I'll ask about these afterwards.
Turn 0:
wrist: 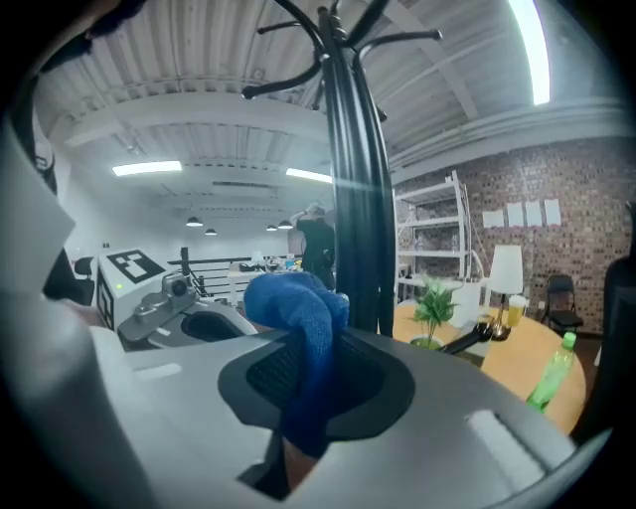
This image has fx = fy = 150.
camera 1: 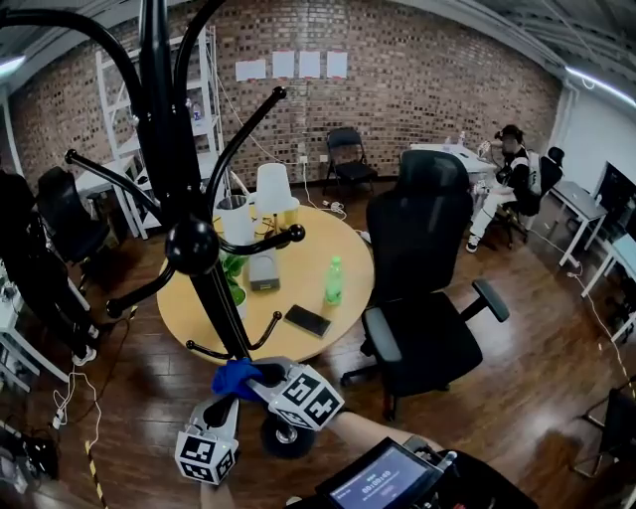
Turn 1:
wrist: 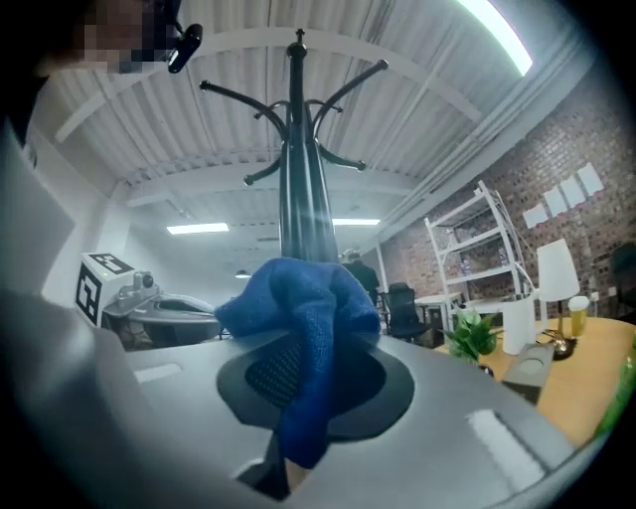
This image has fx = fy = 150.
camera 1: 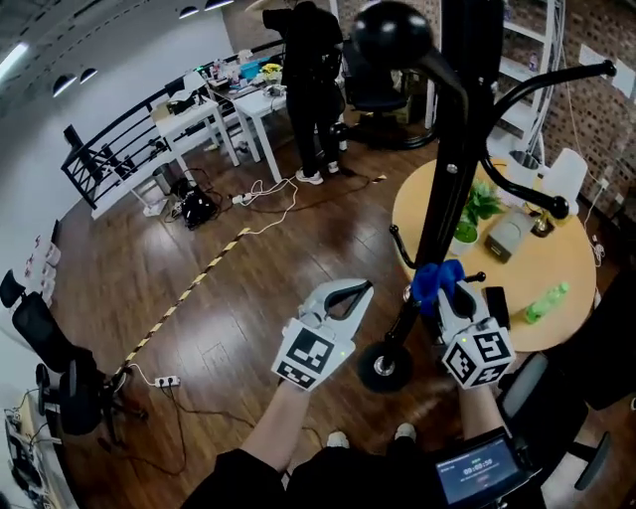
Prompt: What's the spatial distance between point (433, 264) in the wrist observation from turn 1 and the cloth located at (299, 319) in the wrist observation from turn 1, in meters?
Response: 3.30 m

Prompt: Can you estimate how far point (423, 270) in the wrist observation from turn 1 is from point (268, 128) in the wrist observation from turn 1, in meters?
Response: 3.59 m or so.

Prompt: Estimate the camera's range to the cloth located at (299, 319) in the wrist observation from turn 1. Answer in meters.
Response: Depth: 0.09 m.

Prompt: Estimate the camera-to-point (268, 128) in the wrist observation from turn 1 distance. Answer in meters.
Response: I'd say 1.42 m.

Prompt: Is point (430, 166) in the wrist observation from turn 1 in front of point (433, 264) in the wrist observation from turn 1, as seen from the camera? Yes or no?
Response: Yes

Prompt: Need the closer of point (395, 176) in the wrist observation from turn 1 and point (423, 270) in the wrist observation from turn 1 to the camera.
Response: Should be point (395, 176) in the wrist observation from turn 1.

